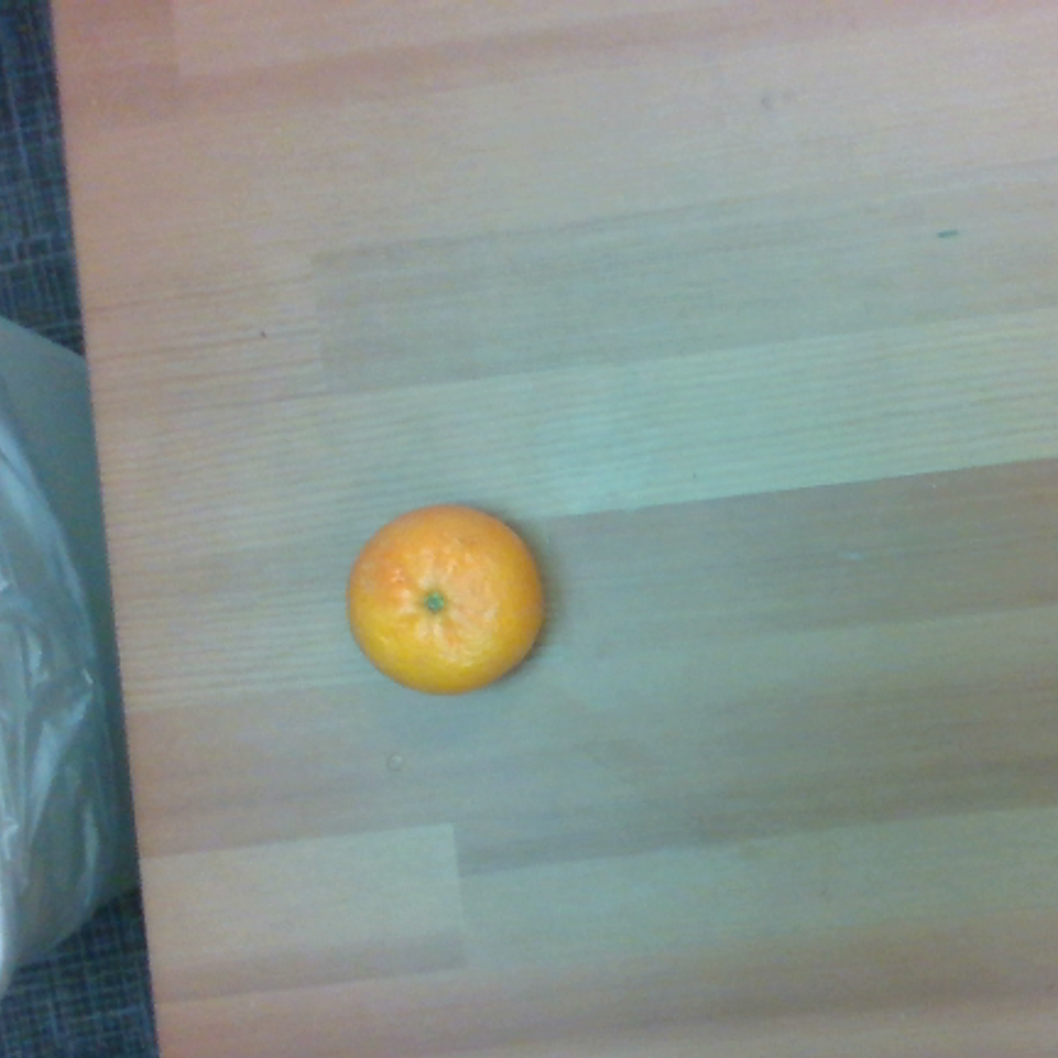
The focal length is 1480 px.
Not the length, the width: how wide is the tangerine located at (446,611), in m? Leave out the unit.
0.053
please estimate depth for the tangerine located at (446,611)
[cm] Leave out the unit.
40.5
